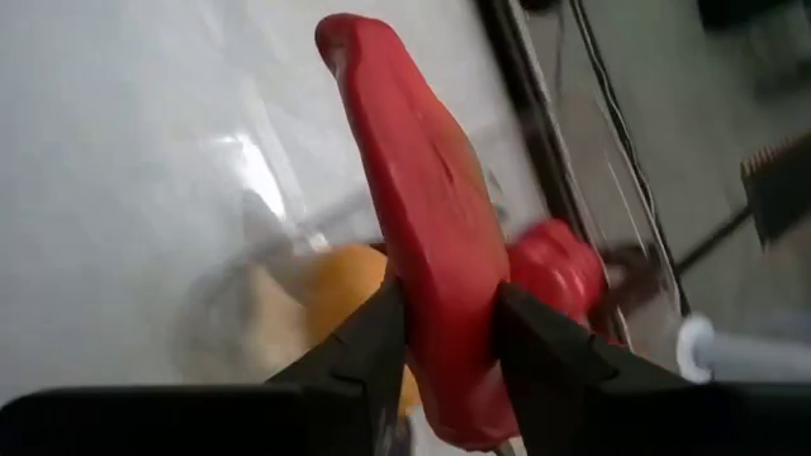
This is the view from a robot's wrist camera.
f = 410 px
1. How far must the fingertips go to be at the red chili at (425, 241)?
Approximately 2.1 cm.
